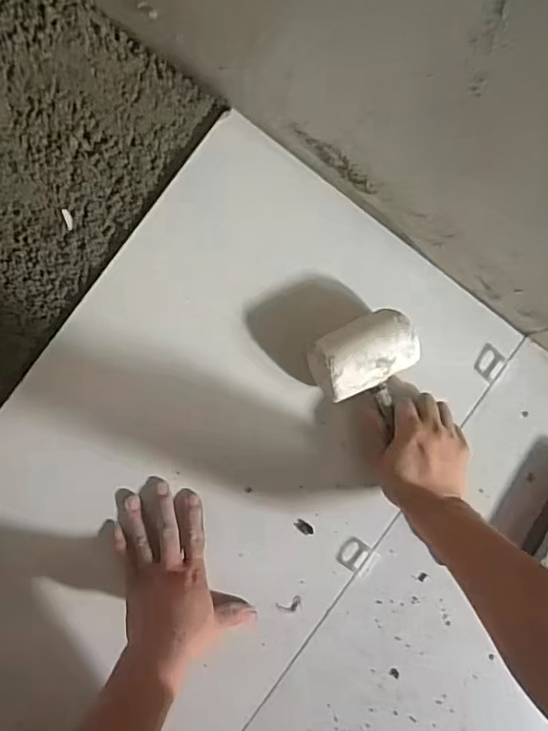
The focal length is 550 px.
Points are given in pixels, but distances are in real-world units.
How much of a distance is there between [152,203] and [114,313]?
0.126 metres

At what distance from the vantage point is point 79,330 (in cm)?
58.8

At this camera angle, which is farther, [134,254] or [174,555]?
[134,254]

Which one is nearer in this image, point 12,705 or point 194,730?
point 194,730

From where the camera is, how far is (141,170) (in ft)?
2.038

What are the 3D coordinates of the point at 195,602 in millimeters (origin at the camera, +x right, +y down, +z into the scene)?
(-76, 230, 507)

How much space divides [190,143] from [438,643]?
0.618 m

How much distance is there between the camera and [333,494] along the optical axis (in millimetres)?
604

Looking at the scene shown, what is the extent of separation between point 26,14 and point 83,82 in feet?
0.304

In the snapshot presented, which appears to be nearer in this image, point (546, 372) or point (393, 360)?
point (393, 360)

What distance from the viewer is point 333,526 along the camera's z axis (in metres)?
0.599

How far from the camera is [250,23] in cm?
50.5

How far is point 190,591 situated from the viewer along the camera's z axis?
51.3 cm

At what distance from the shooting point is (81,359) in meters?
0.590

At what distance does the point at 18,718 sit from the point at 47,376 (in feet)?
1.542

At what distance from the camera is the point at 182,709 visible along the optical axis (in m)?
0.552

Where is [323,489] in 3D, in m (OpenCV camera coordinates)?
(0.054, 0.139, 0.603)

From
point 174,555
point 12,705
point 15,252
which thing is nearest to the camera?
point 174,555

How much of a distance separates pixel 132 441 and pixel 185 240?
229mm

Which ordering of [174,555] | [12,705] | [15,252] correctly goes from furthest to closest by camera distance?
[12,705] → [15,252] → [174,555]

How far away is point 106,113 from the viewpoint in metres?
0.624

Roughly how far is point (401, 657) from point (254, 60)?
2.070ft

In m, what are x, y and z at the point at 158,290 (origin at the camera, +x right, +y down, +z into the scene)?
(-0.128, -0.081, 0.606)
